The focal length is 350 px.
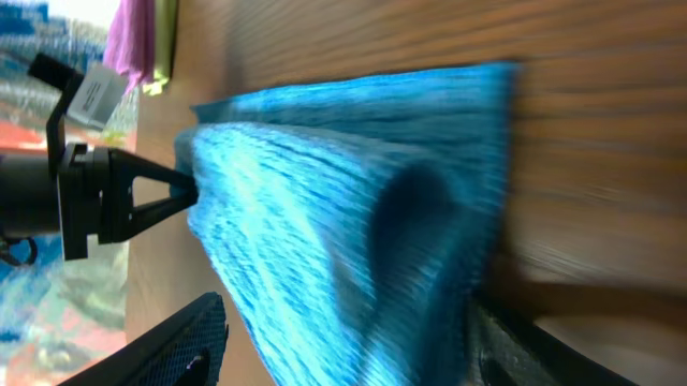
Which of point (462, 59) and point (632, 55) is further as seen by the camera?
point (462, 59)

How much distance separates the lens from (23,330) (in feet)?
3.362

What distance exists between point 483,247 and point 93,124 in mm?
255

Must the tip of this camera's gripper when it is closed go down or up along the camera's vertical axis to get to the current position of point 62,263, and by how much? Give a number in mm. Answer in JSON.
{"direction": "down", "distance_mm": 185}

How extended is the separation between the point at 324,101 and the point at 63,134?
0.198 meters

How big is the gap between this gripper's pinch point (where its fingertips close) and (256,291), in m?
0.068

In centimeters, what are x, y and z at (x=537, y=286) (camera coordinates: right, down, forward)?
(4.7, 2.3, 8.2)

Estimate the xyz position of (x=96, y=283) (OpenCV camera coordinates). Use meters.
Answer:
(-0.778, 0.294, 1.099)

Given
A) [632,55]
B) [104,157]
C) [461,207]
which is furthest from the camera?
[104,157]

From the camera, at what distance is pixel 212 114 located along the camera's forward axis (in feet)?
0.981

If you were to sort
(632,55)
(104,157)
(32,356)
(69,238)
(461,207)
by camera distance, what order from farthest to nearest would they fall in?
(32,356), (104,157), (69,238), (461,207), (632,55)

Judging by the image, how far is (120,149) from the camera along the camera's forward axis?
274mm

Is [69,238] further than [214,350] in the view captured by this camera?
Yes

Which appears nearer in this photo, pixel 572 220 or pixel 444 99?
pixel 572 220

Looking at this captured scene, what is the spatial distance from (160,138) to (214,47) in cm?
27.7

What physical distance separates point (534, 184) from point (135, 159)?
11.00 inches

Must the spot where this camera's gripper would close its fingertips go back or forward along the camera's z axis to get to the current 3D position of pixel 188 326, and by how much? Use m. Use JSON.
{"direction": "back", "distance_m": 0.021}

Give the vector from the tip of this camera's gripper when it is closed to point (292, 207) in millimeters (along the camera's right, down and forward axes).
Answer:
(-17, -29, 33)

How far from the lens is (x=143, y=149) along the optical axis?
27.44 inches

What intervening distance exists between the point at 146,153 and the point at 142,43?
0.257 m

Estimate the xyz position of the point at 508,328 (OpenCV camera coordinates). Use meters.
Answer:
(0.035, 0.029, 0.072)

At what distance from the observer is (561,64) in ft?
0.262

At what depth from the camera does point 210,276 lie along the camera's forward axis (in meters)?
0.298

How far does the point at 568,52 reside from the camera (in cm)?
7.9

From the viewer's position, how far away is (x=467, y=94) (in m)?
0.100

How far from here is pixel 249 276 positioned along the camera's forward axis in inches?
6.26

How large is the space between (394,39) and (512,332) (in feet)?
0.333
